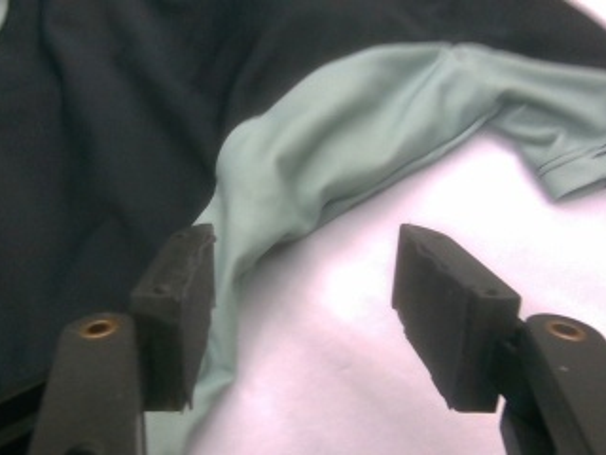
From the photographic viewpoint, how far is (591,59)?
0.726 feet

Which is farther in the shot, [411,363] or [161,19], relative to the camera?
[161,19]

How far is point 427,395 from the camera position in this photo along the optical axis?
5.69 inches

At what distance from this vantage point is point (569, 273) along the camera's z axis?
169 millimetres

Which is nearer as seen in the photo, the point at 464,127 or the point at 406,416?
the point at 406,416

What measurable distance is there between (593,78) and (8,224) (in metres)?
0.275

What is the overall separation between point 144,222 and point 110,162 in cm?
3.9

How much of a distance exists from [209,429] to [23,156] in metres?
0.160

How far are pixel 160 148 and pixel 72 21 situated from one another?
119 millimetres

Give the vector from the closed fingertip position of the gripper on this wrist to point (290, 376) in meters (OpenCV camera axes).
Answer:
(-0.004, 0.046, 0.034)

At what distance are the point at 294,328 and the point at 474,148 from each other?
122 mm

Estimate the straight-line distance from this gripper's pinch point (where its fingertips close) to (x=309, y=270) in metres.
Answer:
0.057

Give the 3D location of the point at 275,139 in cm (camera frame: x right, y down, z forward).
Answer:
(-1.2, -3.7, 17.4)

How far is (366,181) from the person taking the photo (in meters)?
0.183

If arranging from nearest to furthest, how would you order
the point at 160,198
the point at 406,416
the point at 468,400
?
the point at 468,400
the point at 406,416
the point at 160,198

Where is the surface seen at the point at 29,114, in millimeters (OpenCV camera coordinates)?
(-147, -61, 208)

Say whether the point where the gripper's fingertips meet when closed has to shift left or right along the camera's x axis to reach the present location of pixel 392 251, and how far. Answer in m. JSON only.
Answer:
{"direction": "right", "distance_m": 0.038}

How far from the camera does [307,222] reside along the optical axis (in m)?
0.173

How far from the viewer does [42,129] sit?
0.665 feet

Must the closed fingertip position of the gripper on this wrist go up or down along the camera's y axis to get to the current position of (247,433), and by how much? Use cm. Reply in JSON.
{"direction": "down", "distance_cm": 6.2}

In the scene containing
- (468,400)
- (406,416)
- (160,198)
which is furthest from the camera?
(160,198)

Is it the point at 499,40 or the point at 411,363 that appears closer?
the point at 411,363

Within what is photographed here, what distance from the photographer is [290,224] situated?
0.167 meters

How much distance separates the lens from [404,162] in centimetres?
18.9

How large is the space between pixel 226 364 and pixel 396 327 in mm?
64

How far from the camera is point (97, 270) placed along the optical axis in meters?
0.167

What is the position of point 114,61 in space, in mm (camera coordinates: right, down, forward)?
(-107, -94, 224)
